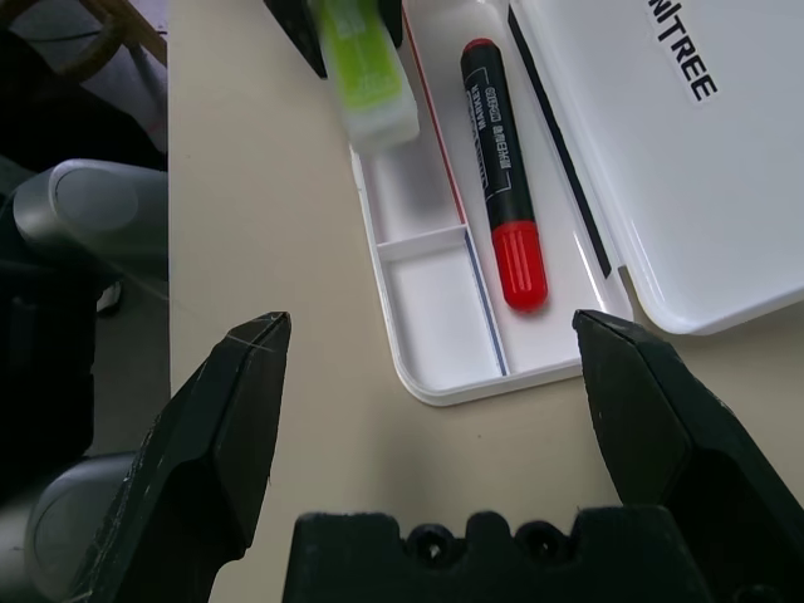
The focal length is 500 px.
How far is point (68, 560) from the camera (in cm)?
29.4
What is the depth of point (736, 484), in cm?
7.2
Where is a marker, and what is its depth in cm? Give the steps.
Location: (501, 170)
Edge pixels: (482, 180), (523, 173)
Size in the image = sqrt((523 - 482)**2 + (180 - 173)**2) = 42 px
Actual size ~ 1.6 cm
Distance from the camera = focal length * actual size / size in the image = 500 * 1.6 / 42 = 19.0 cm
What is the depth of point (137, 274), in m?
0.418
